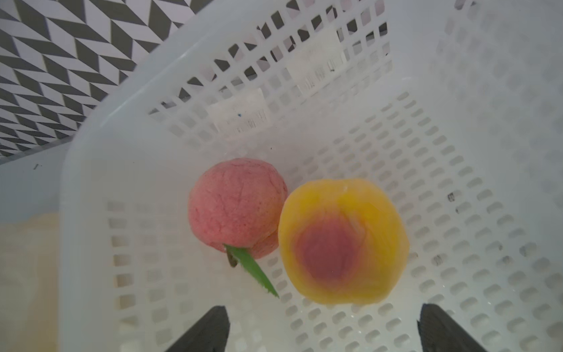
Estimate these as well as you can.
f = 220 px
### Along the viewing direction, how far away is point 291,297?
Approximately 17.4cm.

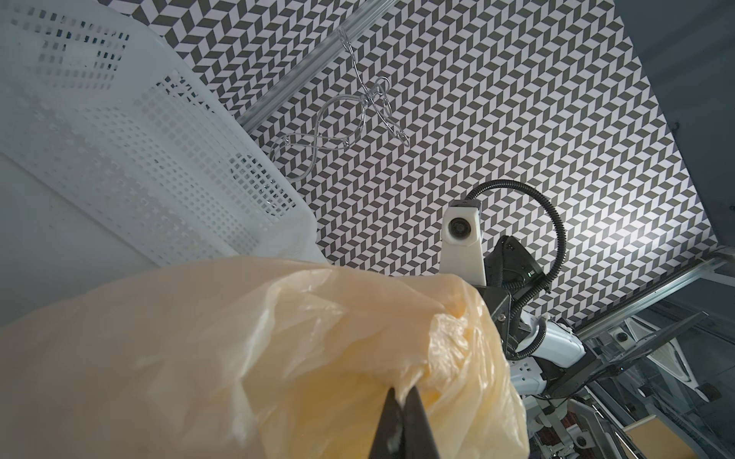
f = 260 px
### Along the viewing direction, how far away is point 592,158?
Approximately 67.6cm.

